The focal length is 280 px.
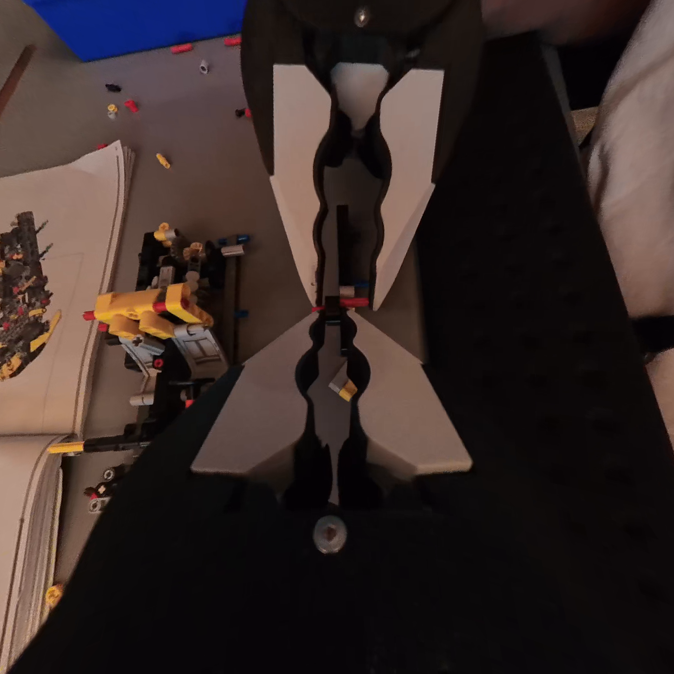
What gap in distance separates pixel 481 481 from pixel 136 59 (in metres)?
0.501

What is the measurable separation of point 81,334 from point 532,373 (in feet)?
1.003

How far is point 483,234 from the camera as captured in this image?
17.5 cm

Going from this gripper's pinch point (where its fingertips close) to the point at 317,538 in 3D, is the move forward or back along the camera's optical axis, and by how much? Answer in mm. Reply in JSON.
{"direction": "back", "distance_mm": 103}

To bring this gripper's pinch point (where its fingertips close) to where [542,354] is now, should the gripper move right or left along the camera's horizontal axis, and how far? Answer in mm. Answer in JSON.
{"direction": "right", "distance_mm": 108}

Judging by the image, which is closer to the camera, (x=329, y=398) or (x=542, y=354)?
(x=542, y=354)

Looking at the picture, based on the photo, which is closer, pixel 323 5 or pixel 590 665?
pixel 590 665

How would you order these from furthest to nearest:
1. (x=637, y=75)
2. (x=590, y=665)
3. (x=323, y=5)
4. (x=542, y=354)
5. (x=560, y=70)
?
(x=560, y=70), (x=637, y=75), (x=542, y=354), (x=323, y=5), (x=590, y=665)

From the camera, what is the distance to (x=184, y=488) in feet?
0.197

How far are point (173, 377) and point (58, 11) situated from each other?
425 millimetres

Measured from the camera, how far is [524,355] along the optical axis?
0.493 feet

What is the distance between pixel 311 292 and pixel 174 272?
9.4cm

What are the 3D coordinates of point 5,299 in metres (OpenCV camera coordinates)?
(-0.282, -0.031, 0.240)

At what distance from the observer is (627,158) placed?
0.177m

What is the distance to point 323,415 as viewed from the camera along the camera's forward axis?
179 mm

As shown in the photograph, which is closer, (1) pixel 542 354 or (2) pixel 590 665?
(2) pixel 590 665

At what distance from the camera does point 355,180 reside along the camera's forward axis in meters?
0.228

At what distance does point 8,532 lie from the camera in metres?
0.170

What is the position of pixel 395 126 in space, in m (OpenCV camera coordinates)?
(0.025, -0.089, 0.120)

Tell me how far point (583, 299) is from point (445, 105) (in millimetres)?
120

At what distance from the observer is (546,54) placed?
0.224 m

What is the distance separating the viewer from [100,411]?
20.1 cm

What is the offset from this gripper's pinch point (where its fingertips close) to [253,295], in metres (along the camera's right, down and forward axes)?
(-0.062, -0.016, 0.058)

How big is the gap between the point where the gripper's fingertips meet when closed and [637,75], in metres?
0.229

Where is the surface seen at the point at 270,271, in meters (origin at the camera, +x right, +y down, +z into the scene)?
(-0.051, -0.050, 0.215)

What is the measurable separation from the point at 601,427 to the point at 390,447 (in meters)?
0.130

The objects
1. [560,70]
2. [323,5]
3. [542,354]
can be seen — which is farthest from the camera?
[560,70]
